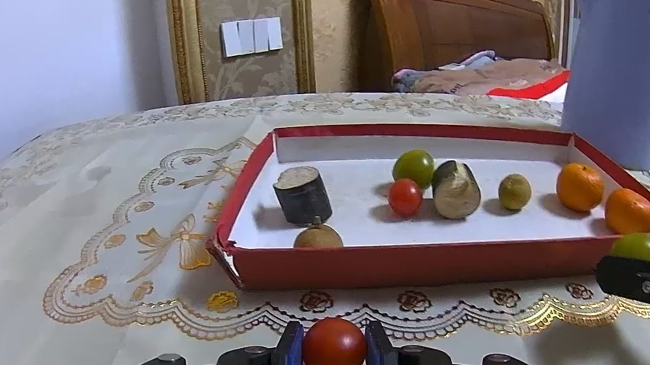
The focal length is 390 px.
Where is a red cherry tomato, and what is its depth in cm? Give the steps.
Pixel: (405, 194)
Edges: (392, 184), (418, 210)
Size in the image = sqrt((418 - 392)^2 + (210 - 184)^2) = 37 px
Physical size ≈ 2.6 cm
Distance = focal length * physical size / size in the image = 390 * 2.6 / 37 = 27.4 cm
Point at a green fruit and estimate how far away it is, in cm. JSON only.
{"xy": [414, 163], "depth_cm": 29.8}
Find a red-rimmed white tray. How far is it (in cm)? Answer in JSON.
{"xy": [539, 241], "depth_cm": 19.6}
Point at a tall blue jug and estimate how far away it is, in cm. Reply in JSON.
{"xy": [620, 98], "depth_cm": 35.1}
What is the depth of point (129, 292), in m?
0.220
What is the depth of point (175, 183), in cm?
35.1
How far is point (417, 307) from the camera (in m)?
0.207
